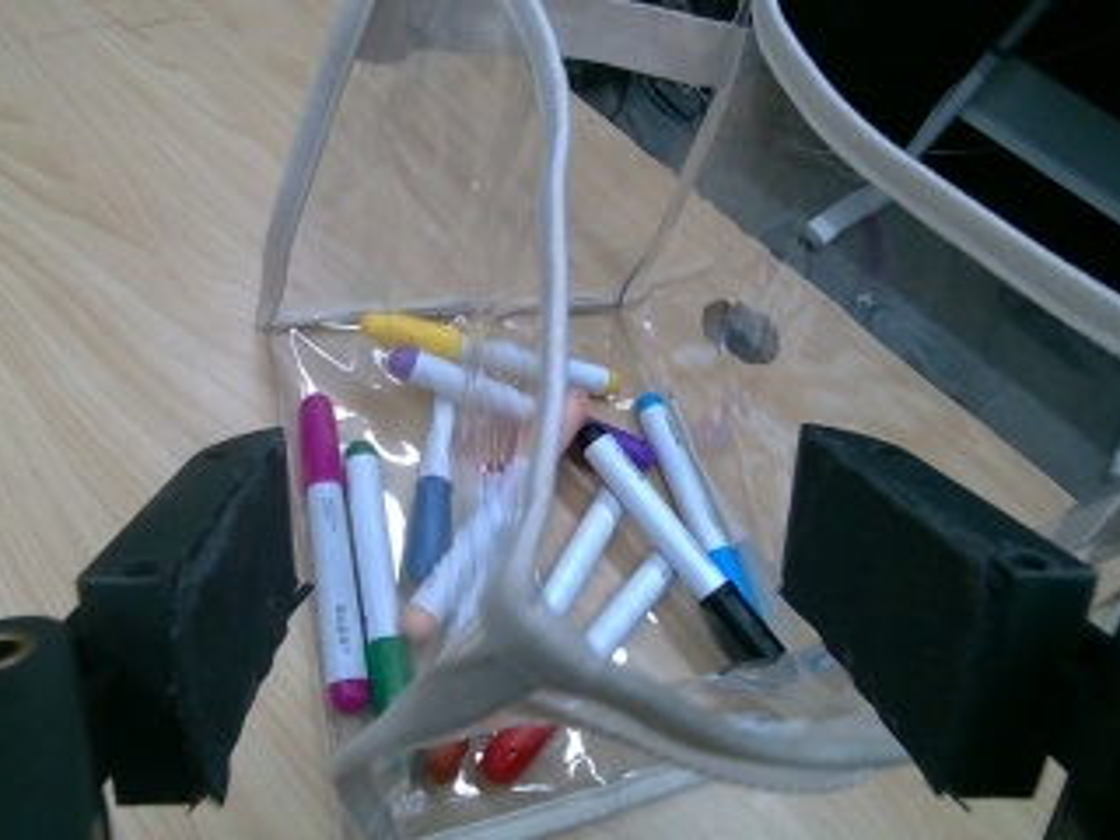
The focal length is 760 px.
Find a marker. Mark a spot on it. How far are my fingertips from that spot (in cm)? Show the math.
Where the fingertips would meet: at (534, 479), depth ≈ 11.2 cm
Marker: at (337, 621), depth ≈ 28.2 cm
Ahead = object depth − fingertip depth = 28.2 − 11.2 = 17.0 cm
Right of the fingertips ≈ -5.9 cm
Down from the fingertips ≈ 6.5 cm
Straight-line distance = √(ahead² + right² + down²) = √(17.0² + (-5.9)² + 6.5²) = 19.1 cm
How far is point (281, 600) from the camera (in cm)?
9.3
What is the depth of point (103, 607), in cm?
6.4
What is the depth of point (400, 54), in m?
0.258
